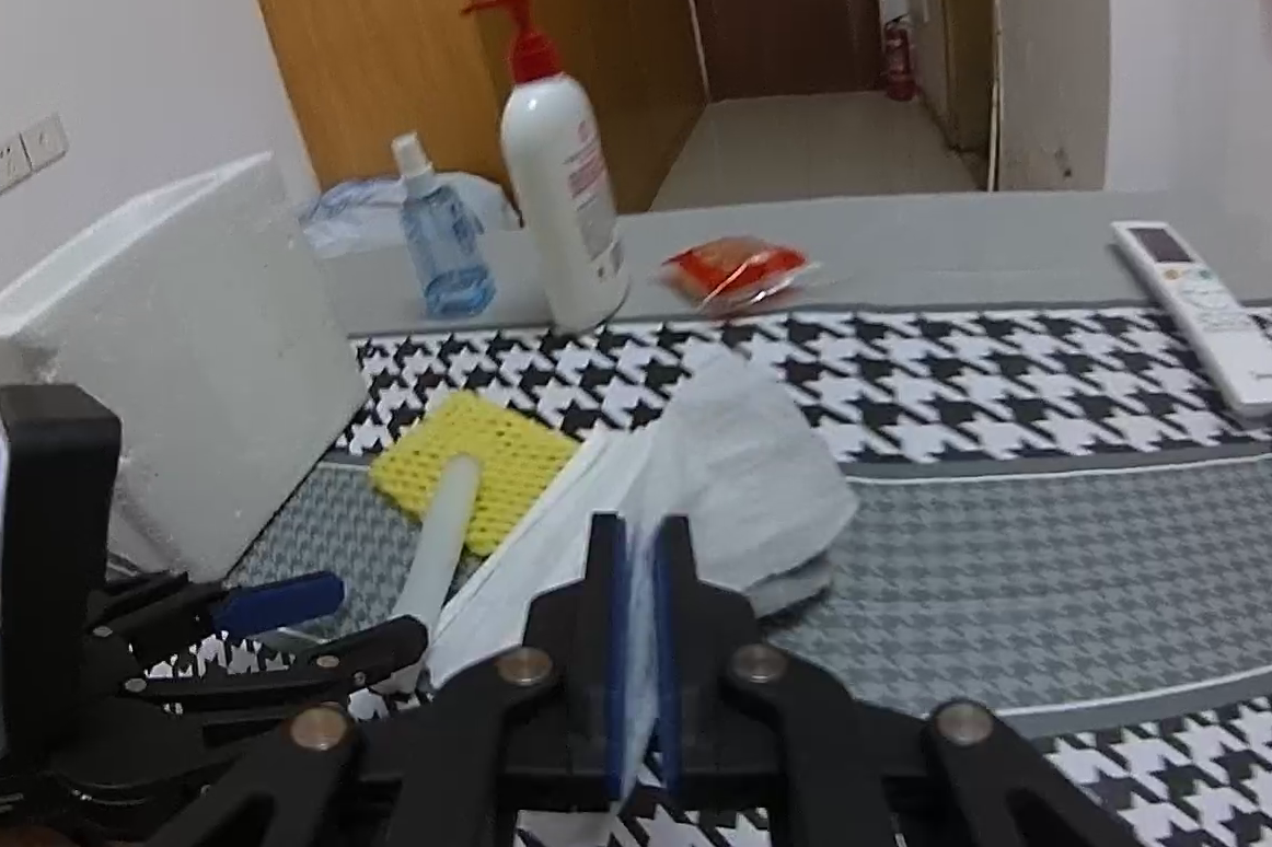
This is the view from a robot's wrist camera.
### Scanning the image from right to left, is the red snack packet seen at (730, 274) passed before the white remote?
No

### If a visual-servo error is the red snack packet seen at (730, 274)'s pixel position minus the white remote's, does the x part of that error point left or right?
Left

